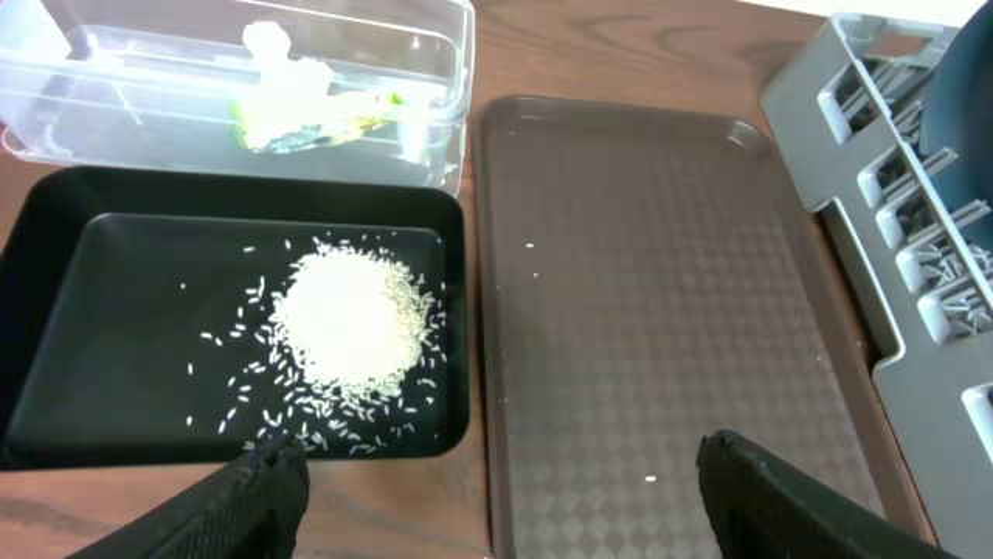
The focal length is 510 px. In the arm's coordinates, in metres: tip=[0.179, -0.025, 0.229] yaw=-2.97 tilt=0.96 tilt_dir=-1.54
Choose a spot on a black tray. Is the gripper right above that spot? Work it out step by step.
Black tray: pixel (129, 269)
Going straight down, the gripper lands at: (418, 520)
Offset right in the picture: about -0.205 m
Offset up in the picture: about 0.147 m
Picture right, in the arm's axes = (cos(yaw), sin(yaw)) = (cos(-2.97), sin(-2.97)) = (-0.985, -0.171)
Picture up, in the arm's axes = (-sin(yaw), cos(yaw)) = (0.171, -0.985)
Move = offset right * picture right + offset up * picture up = -0.205 * (-0.985, -0.171) + 0.147 * (0.171, -0.985) = (0.227, -0.110) m
Goal = tip + move = (0.179, -0.025) + (0.227, -0.110) = (0.406, -0.135) m
Distance to move = sqrt(0.227^2 + (-0.110)^2) = 0.252 m
Lined up (within 0.02 m)? 0.252 >= 0.02, so no
